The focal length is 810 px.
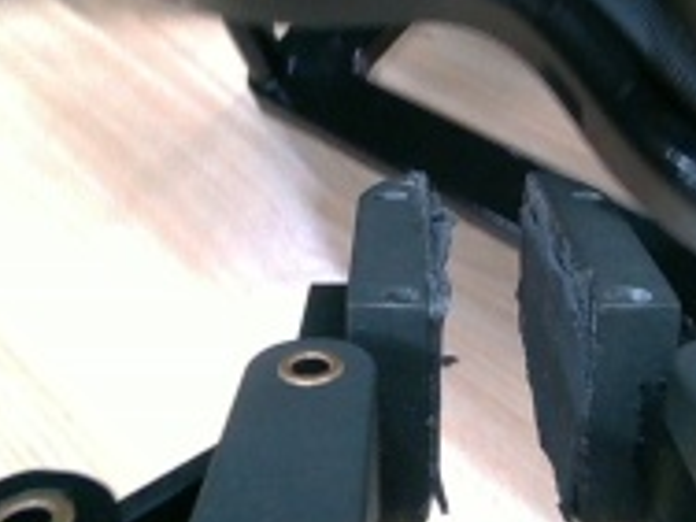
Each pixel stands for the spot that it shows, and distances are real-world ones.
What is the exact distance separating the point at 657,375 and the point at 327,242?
0.228m

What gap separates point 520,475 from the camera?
24.0 cm

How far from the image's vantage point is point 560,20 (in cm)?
17.4

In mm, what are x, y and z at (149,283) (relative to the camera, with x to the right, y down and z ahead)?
(-75, 8, 315)

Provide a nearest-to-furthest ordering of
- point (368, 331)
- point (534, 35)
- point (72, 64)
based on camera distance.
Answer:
point (368, 331)
point (534, 35)
point (72, 64)

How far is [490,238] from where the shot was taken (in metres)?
0.279

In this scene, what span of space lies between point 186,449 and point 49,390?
0.063 metres

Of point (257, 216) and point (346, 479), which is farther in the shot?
point (257, 216)

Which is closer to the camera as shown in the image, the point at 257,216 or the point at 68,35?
the point at 257,216

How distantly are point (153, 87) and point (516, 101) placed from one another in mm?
166

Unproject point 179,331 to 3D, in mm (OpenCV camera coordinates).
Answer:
(-60, 25, 300)

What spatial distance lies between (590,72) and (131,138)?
239mm

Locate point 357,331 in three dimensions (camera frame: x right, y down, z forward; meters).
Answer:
(0.001, 0.007, 0.080)

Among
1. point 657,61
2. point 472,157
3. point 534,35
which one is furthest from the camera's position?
point 472,157

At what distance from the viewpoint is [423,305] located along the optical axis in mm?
79

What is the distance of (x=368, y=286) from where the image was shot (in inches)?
3.21

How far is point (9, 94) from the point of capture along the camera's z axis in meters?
0.395

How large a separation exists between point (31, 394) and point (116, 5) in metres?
0.202

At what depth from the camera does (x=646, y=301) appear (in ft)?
0.241

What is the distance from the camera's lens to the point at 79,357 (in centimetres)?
30.8

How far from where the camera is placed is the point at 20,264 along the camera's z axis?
0.339 metres

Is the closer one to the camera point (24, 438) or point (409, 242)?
point (409, 242)

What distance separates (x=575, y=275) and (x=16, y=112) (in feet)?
1.181
